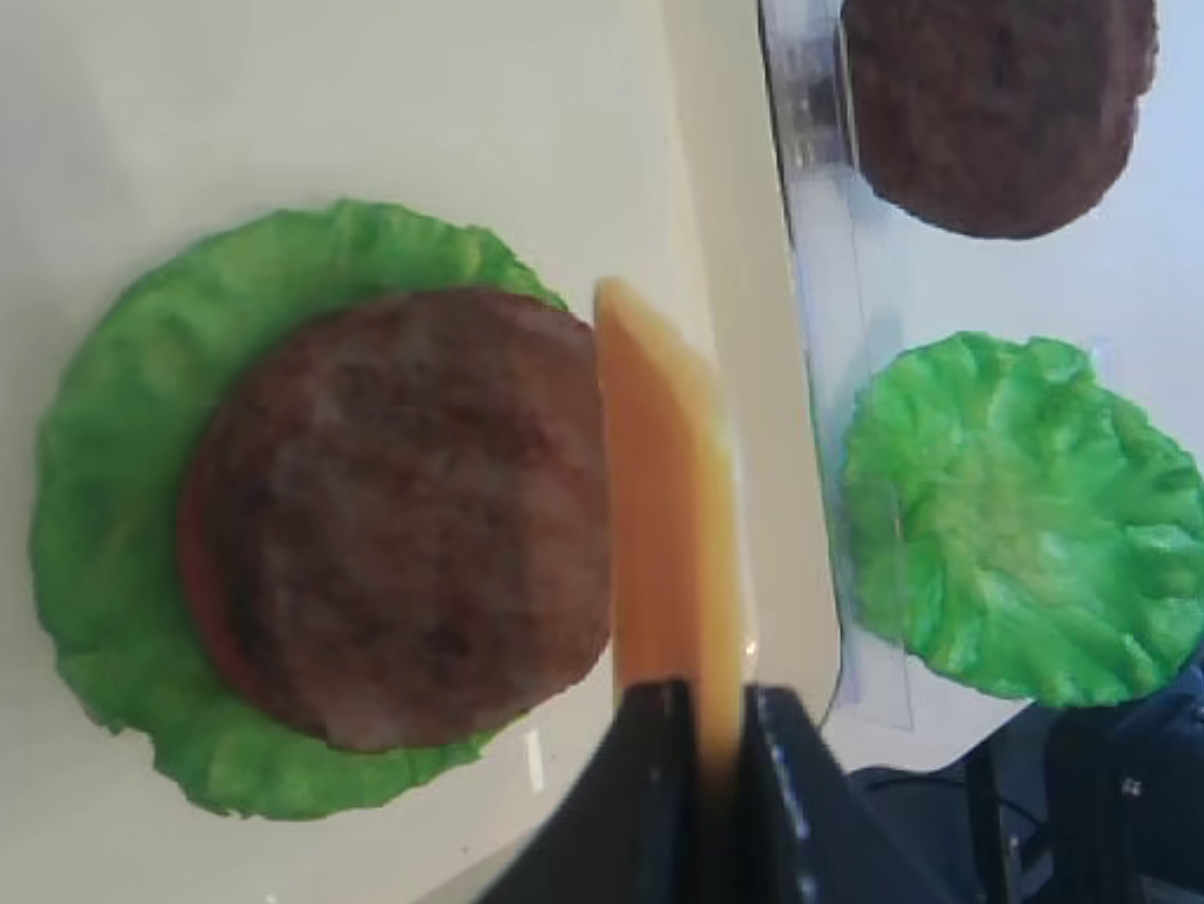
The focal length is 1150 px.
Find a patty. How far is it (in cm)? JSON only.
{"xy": [397, 496], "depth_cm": 20.7}
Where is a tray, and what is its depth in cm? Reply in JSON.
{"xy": [569, 102], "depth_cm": 27.4}
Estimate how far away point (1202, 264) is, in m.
0.524
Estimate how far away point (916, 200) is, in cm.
32.1
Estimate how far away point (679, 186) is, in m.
0.299
